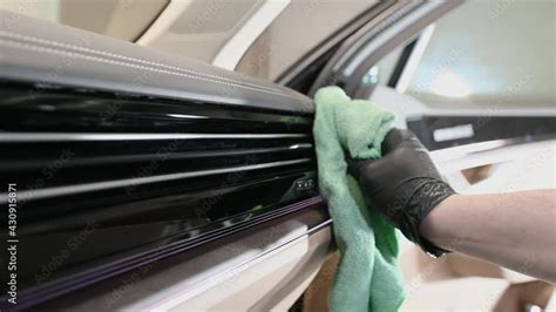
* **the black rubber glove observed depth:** 61 cm
